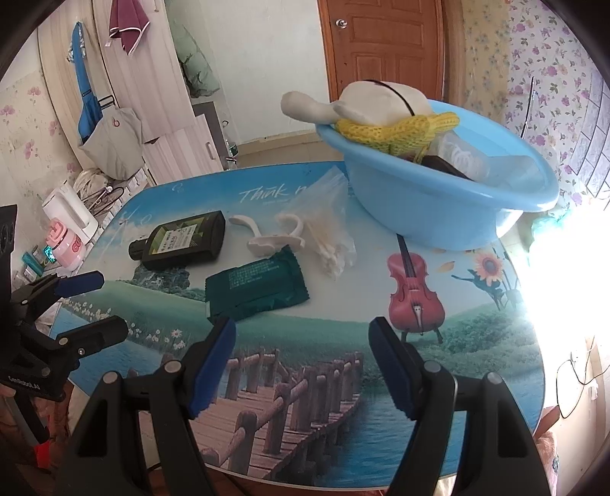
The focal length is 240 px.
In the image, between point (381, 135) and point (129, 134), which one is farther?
point (129, 134)

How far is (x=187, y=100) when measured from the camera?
0.648 metres

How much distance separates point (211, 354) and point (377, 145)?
0.468ft

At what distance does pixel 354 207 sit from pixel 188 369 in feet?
0.704

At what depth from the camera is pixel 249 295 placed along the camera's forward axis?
0.575 feet

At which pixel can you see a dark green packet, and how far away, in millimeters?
[256, 288], 178 millimeters

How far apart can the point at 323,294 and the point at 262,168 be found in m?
0.227

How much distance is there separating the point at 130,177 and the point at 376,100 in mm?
1008

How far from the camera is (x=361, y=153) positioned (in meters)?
0.129

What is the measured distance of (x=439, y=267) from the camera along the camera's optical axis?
0.584ft

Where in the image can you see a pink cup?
(69, 244)

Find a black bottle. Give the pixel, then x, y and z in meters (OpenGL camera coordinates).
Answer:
(179, 240), at (-0.120, 0.017, -0.208)

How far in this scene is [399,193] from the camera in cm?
15.2

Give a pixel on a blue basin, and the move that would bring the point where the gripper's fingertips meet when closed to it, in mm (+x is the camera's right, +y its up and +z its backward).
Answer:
(435, 206), offset (90, 71, -10)

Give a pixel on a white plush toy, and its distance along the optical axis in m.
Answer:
(366, 101), 0.121 m

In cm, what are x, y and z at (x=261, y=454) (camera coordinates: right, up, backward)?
(-2.5, -12.2, -10.5)

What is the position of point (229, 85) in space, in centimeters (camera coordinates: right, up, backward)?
(-46.9, 111.3, -116.1)

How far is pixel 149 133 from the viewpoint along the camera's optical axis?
2.398 ft

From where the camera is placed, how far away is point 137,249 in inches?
8.45

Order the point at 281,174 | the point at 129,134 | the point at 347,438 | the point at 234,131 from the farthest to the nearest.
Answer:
the point at 234,131, the point at 129,134, the point at 281,174, the point at 347,438

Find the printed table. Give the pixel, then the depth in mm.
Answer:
(305, 382), 136 mm

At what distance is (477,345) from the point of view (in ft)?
0.420

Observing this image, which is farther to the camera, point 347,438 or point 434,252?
point 434,252
